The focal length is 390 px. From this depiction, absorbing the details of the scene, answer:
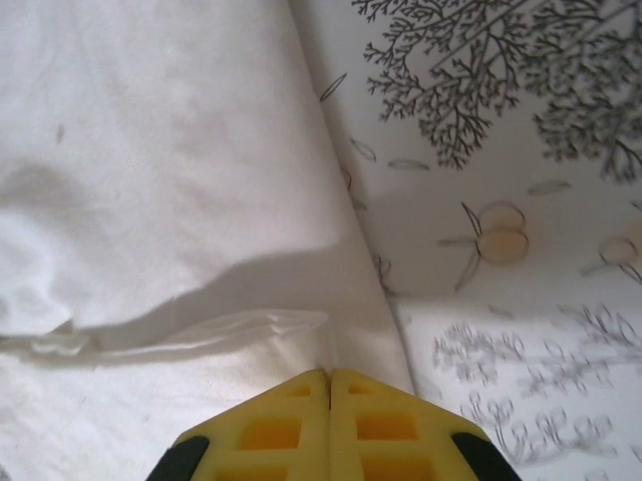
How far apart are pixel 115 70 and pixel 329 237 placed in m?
0.084

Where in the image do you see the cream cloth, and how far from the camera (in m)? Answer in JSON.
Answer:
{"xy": [151, 150], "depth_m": 0.120}

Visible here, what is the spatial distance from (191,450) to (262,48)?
0.089 meters

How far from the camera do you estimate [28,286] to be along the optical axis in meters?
0.154

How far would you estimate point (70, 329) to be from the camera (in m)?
0.158

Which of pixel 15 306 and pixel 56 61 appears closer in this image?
pixel 56 61

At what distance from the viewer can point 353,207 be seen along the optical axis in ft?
0.343

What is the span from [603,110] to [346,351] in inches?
3.29

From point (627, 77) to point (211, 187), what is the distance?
0.329 ft

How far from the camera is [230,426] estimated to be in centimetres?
6.6

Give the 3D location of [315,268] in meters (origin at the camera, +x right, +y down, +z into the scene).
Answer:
(-0.002, 0.008, 0.110)

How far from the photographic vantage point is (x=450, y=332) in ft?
0.341

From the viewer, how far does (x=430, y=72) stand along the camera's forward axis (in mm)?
86

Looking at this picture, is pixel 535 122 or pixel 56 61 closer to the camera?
pixel 535 122

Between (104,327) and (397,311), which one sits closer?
(397,311)

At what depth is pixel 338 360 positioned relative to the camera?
0.114 meters

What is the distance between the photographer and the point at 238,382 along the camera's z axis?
0.410 ft

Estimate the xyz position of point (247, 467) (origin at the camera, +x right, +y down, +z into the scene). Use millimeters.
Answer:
(-11, 34, 58)
